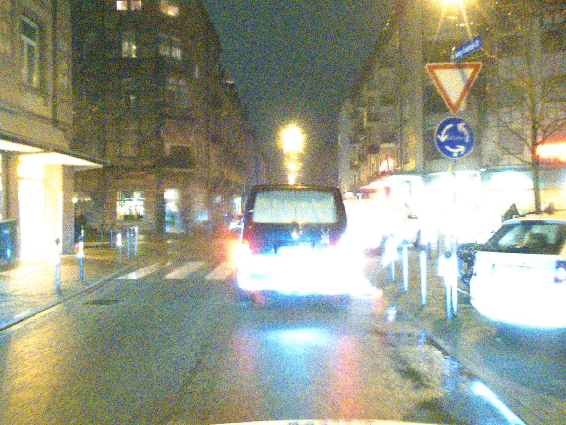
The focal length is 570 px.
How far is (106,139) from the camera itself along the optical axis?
139 feet

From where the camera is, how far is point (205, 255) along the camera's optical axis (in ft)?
64.6

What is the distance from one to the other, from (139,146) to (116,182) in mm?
3045

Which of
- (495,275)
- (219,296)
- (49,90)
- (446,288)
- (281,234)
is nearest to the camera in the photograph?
(495,275)

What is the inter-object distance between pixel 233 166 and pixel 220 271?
202 ft

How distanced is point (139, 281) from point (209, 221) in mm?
40146

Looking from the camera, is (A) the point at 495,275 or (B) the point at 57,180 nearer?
(A) the point at 495,275

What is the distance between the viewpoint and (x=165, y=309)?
8.71 metres

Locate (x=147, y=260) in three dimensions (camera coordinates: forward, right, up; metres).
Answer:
(17.53, -4.13, -1.38)

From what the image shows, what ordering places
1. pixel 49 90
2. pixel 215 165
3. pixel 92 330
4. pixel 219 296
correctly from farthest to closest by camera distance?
pixel 215 165 > pixel 49 90 > pixel 219 296 > pixel 92 330

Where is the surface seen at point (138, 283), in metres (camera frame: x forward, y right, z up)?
(12.15, -3.04, -1.43)

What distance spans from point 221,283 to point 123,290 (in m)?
2.05

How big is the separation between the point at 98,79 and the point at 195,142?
1293 cm

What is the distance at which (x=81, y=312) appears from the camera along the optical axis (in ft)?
29.1

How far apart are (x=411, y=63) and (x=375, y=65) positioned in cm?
54

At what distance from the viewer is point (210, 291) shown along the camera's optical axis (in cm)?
1095

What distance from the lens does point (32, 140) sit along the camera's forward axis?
573 inches

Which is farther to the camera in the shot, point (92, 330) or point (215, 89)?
point (215, 89)

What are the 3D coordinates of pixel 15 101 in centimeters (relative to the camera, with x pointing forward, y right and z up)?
(1614, -744, 294)

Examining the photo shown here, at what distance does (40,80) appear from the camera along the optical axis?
18.6 m

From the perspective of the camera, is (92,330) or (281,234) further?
(281,234)

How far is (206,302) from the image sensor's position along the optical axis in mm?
9542

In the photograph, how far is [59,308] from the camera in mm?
8938
